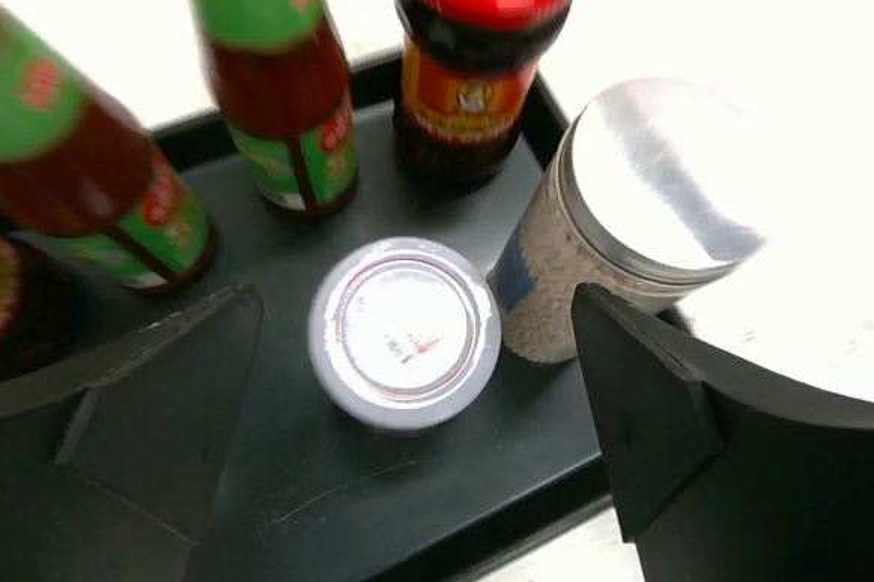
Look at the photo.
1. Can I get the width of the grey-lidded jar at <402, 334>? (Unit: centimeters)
approx. 6.1 cm
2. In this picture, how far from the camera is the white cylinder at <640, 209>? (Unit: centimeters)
approx. 14.7 cm
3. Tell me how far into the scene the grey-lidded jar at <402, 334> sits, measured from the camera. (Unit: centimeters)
approx. 18.5 cm
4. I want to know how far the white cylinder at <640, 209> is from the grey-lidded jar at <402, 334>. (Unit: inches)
approx. 3.2 in
